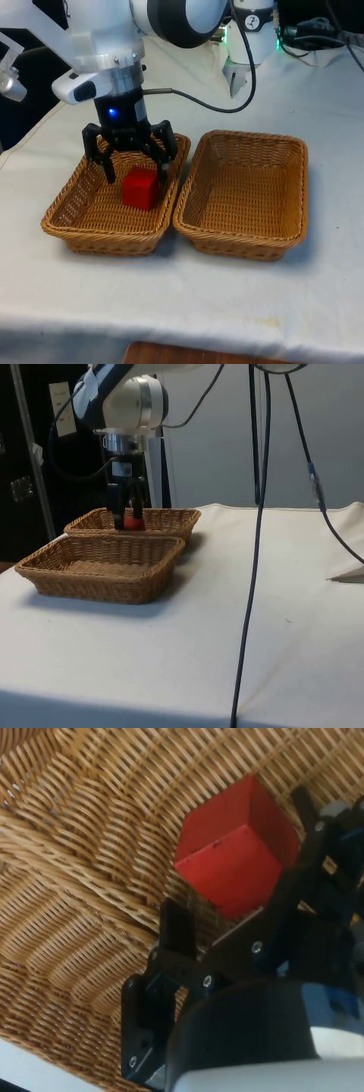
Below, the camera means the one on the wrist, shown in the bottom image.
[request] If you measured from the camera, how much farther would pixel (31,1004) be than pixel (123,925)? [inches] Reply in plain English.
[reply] The depth offset of pixel (31,1004) relative to pixel (123,925) is 5.1 inches.
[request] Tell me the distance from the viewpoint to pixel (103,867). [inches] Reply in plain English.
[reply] Pixel (103,867) lies at roughly 10.2 inches from the camera.
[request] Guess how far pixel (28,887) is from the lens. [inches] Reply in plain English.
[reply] The estimated depth of pixel (28,887) from the camera is 13.6 inches.
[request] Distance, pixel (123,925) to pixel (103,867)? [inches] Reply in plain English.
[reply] The real-world distance between pixel (123,925) and pixel (103,867) is approximately 1.6 inches.
